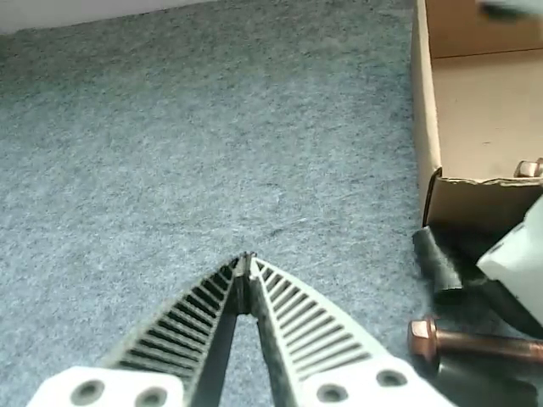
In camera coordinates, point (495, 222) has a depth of 175 mm.
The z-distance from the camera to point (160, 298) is 217 mm.
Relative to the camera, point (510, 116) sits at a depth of 232 mm.
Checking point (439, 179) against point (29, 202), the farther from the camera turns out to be point (29, 202).
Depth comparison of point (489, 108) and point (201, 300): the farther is point (489, 108).
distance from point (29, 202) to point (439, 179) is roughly 289 mm
